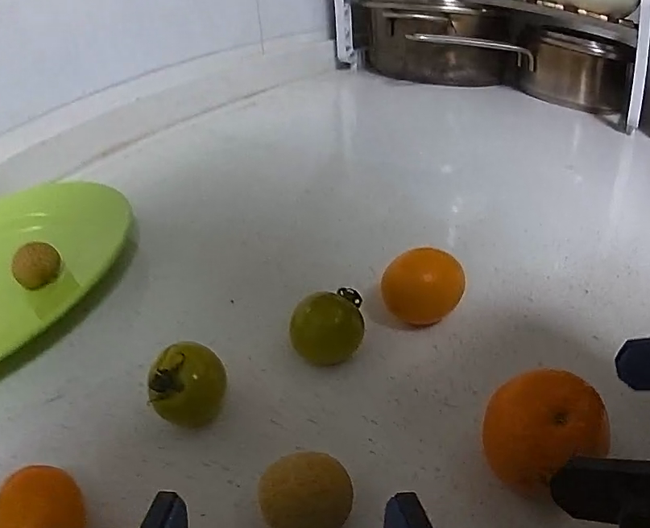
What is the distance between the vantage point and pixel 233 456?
159 mm

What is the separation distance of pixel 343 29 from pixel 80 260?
526 mm

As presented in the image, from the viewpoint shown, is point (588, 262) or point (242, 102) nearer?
point (588, 262)

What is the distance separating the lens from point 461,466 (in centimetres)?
15.3

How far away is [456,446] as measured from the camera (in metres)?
0.160

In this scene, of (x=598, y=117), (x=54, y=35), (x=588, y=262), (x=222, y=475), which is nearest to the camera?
(x=222, y=475)

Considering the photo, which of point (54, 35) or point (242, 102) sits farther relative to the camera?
point (242, 102)

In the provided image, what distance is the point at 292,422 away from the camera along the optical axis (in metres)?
0.171

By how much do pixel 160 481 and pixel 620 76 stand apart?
0.642 m

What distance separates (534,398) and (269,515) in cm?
8.5

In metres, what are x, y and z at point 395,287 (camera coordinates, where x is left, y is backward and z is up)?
(-0.029, -0.202, -0.009)

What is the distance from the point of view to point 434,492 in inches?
5.69

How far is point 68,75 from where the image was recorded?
1.297 ft

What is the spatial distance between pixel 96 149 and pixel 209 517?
15.55 inches

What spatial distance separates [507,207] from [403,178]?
0.248 feet

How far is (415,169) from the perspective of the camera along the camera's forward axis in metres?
0.362

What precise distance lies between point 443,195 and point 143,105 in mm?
313

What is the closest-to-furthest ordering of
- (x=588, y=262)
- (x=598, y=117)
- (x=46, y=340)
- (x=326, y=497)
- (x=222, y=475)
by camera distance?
1. (x=326, y=497)
2. (x=222, y=475)
3. (x=46, y=340)
4. (x=588, y=262)
5. (x=598, y=117)

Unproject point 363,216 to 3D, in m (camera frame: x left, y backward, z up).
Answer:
(-0.023, -0.300, 0.029)

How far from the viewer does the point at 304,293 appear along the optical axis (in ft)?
0.775

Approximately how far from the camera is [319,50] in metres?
0.646

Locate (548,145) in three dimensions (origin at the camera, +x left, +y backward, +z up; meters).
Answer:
(-0.208, -0.427, 0.121)

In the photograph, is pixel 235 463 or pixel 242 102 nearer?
pixel 235 463
